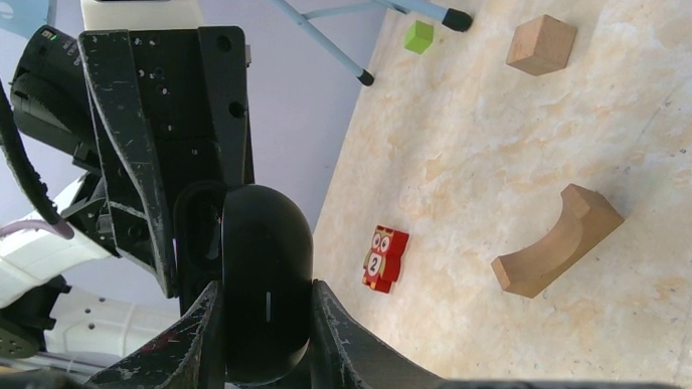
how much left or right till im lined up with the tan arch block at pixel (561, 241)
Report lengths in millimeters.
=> In the left-right direction, the tan arch block at pixel (561, 241) is displaced from the claw by 178 millimeters right.
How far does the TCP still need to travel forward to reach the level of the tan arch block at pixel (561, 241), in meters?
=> The fingertips would come level with the tan arch block at pixel (561, 241) after a forward move of 0.088 meters.
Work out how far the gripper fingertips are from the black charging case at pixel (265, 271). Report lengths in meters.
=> Distance from the claw tips to the black charging case at pixel (265, 271) is estimated at 0.026 meters.
